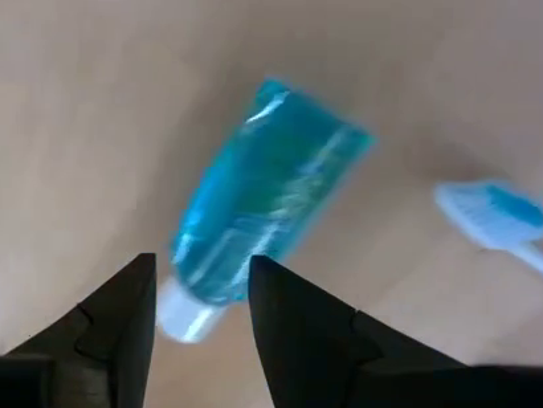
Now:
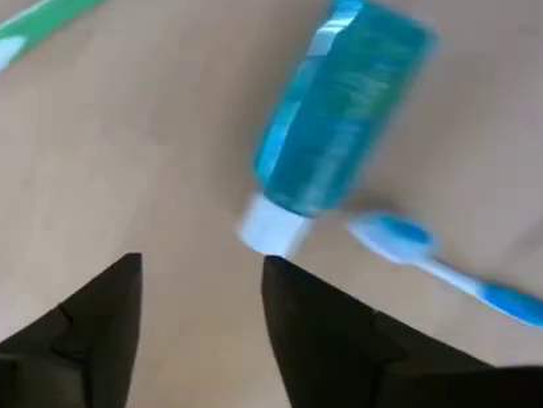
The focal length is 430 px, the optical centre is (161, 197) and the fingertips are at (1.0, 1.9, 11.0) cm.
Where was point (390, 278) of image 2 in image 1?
[470, 264]
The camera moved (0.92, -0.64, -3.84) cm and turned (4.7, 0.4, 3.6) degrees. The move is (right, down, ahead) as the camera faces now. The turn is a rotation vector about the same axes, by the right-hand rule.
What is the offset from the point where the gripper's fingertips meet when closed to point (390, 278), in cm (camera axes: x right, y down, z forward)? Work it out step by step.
In image 1: (470, 264)
Lens distortion: small
With the camera's turn undone = (470, 264) rotated by (-4.7, -0.4, -3.6) degrees = (475, 280)
Disparity in x = 475 - 390 = 85 px
Pixels from centre = 475 - 161 = 314 px
Depth = (focal length × move right - pixels from centre × move ahead) / disparity = (430 × 0.92 - 314 × (-3.84)) / 85 = (395.6 - (-1205.76)) / 85 = 1601.36 / 85 = 18.8 cm
Right of the camera = (x - centre x) × depth / focal length = (390 - 161) × 18.8 / 430 = 10.0 cm
Down from the camera = (y - centre y) × depth / focal length = (278 - 197) × 18.8 / 430 = 3.5 cm
Offset = (right, down, depth) - fingertips = (10.0, 3.5, 18.8) - (1.0, 1.9, 11.0) = (9.0, 1.6, 7.8) cm
Between the fingers? no
